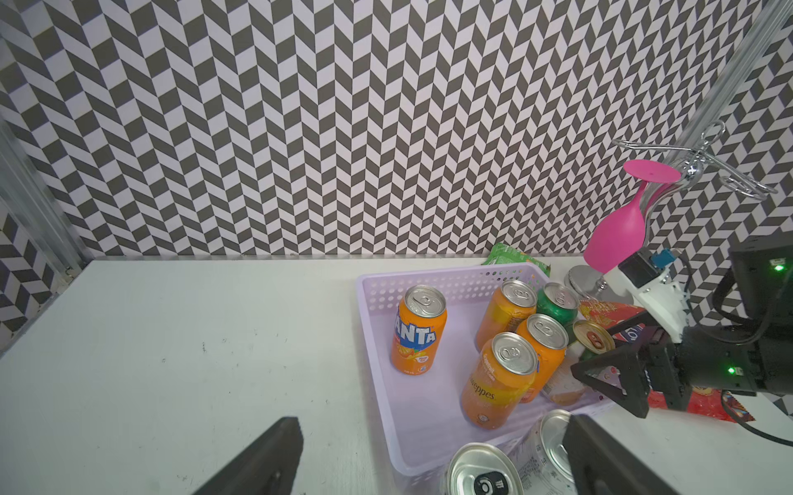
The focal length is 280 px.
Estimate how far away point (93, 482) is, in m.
0.262
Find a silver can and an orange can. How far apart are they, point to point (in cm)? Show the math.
Silver can: at (480, 471), depth ~ 20.6 cm
Orange can: at (499, 382), depth ~ 31.2 cm
Difference across the image ~ 4.9 cm
Depth difference = 31.2 - 20.6 = 10.6 cm
Total distance = sqrt(difference across the image**2 + depth difference**2) = sqrt(4.9**2 + 10.6**2) = 11.7 cm
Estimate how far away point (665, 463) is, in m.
0.381
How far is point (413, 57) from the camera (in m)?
0.422
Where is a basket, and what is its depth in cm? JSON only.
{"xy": [428, 428], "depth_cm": 35.4}
